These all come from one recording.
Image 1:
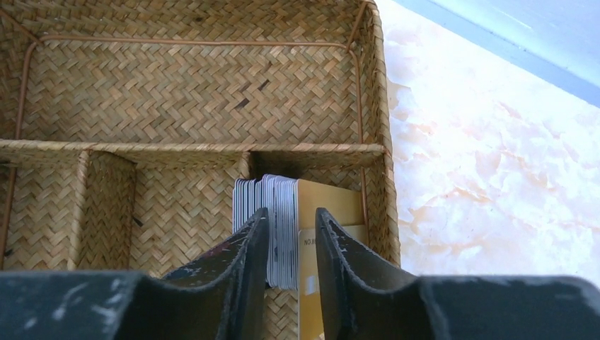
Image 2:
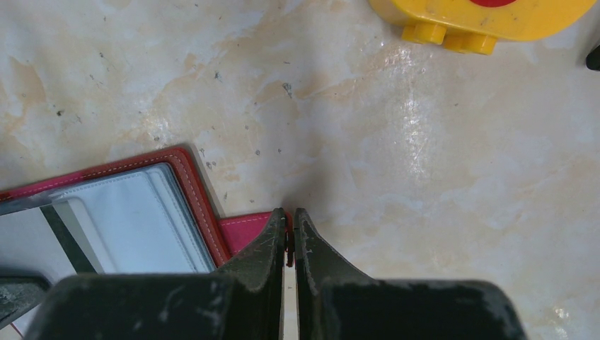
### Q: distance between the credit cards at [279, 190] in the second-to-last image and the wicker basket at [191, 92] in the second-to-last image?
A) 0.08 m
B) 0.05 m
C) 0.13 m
C

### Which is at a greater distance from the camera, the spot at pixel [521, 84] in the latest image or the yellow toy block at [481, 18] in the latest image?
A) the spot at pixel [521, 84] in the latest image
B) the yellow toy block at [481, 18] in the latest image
A

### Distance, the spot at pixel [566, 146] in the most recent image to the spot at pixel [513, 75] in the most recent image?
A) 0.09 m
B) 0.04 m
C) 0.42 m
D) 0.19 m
B

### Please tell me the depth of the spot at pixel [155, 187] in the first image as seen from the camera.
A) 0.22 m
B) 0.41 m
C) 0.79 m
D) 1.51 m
A

